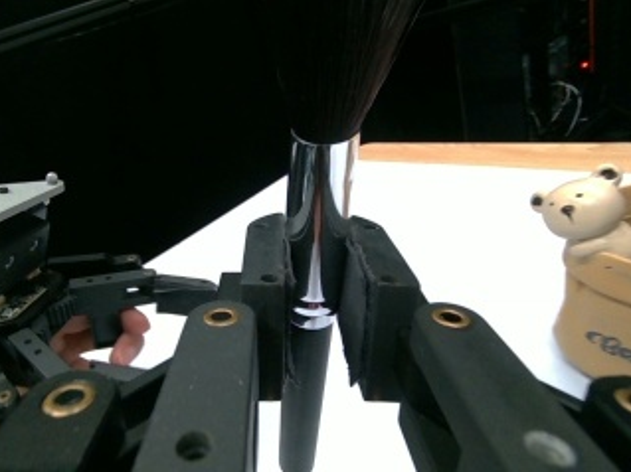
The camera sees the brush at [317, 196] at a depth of 8.8 cm.
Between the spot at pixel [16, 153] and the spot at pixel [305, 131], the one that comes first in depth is the spot at pixel [305, 131].
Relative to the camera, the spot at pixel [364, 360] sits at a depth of 8.4 cm.
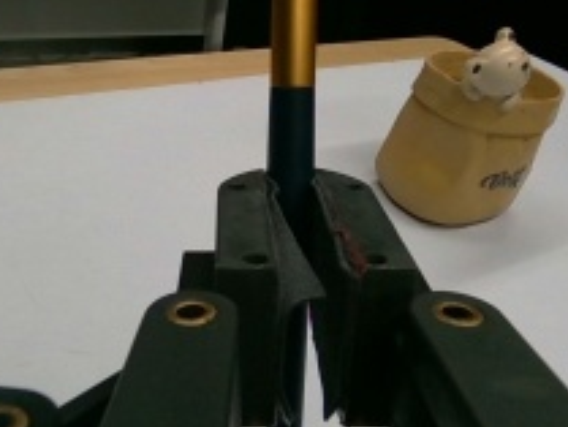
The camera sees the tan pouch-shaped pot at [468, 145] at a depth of 30.6 cm.
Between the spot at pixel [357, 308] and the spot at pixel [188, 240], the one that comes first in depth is the spot at pixel [357, 308].
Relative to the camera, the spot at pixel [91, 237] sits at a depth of 26.9 cm.
